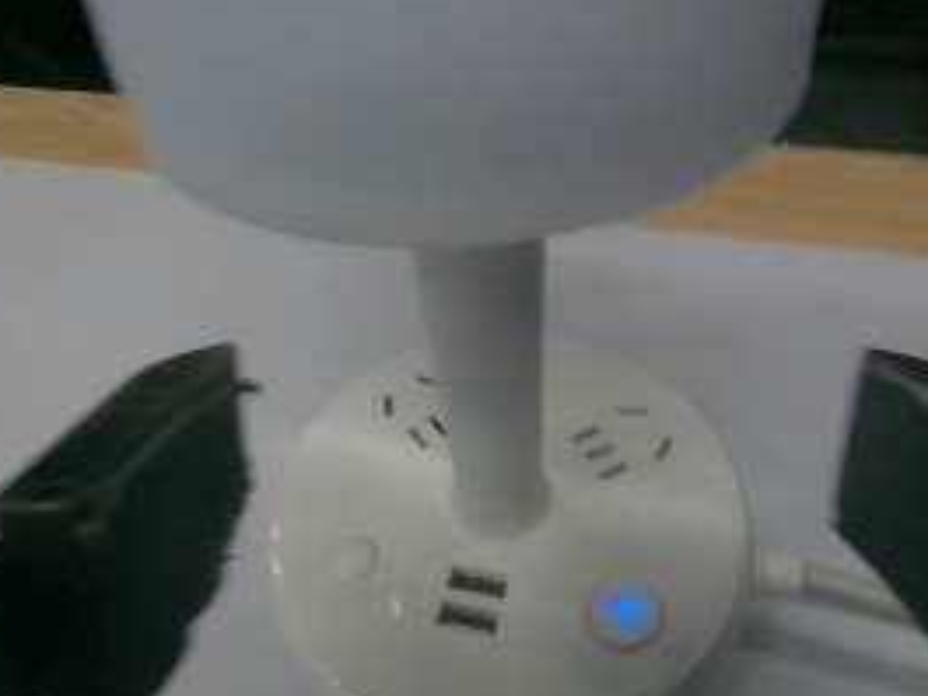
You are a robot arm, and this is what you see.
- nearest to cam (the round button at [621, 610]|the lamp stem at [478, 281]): The lamp stem.
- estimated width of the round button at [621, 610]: 1.6 cm.
